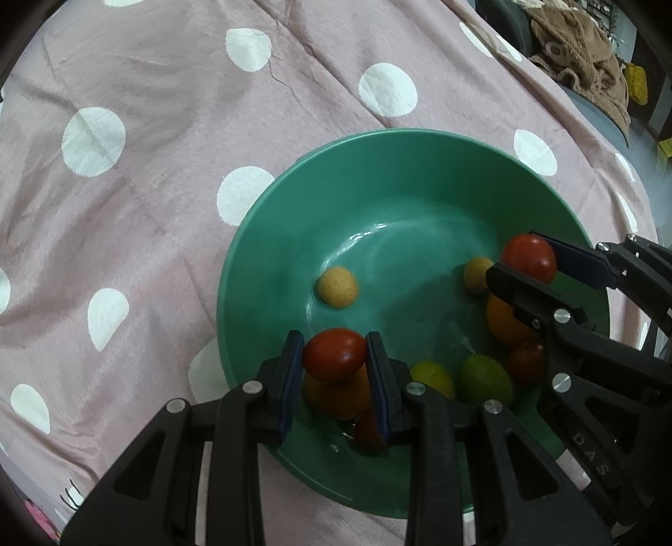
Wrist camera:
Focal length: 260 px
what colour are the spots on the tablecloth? The spots are white.
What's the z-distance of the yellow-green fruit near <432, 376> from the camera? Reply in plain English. The yellow-green fruit near <432, 376> is at a depth of 12.7 cm.
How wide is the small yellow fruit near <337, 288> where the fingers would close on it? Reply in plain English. The small yellow fruit near <337, 288> is roughly 2.9 cm across.
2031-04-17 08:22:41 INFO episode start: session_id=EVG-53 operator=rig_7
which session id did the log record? The session id is EVG-53.
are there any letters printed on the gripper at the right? Yes, it reads DAS
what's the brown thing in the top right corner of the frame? A crumpled brown cloth or blanket
